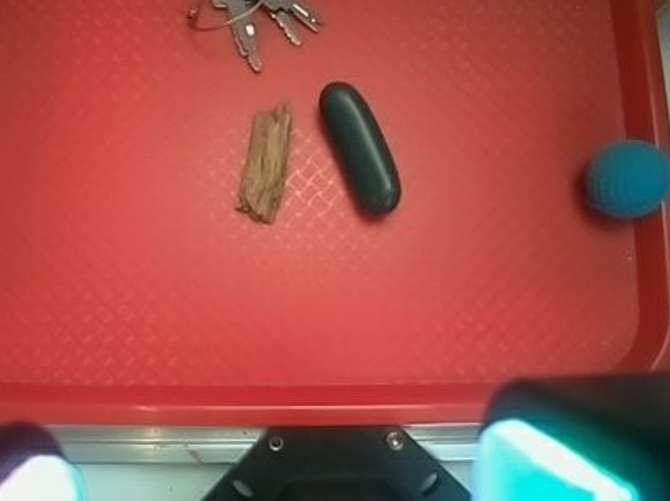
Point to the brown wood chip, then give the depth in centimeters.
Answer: 264,163, 27.8 cm
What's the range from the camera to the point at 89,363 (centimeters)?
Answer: 27.1 cm.
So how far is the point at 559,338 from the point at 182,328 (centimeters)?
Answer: 19.8 cm.
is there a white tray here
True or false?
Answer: False.
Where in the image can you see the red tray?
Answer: 277,362
